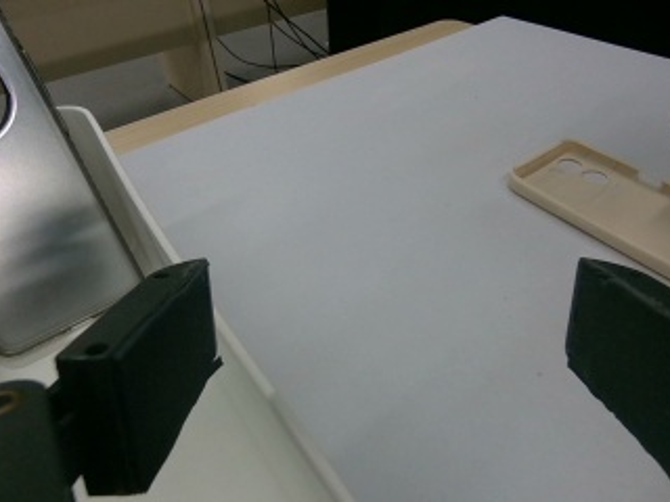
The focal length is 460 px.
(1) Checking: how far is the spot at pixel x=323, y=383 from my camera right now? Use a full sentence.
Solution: The distance between the camera and the spot at pixel x=323, y=383 comes out to 226 millimeters.
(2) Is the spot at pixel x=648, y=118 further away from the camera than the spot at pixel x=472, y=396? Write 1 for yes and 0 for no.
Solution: 1
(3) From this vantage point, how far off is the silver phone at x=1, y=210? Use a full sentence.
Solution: The silver phone at x=1, y=210 appears at a camera distance of 231 millimeters.
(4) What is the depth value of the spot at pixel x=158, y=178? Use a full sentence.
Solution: The distance between the lens and the spot at pixel x=158, y=178 is 369 millimeters.
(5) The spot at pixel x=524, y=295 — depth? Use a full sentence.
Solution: The camera sees the spot at pixel x=524, y=295 at a depth of 260 millimeters.
